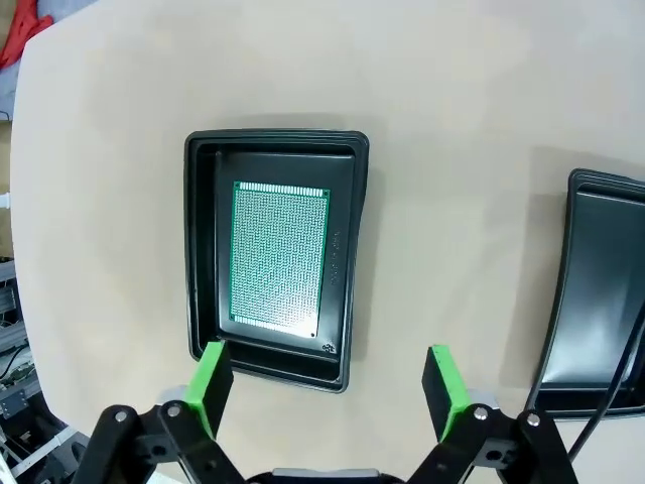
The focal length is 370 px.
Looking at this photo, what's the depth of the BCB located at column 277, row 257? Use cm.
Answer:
approx. 28.4 centimetres
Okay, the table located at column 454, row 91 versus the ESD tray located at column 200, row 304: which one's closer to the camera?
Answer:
the table
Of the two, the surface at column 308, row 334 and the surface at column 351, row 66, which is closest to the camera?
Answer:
the surface at column 351, row 66
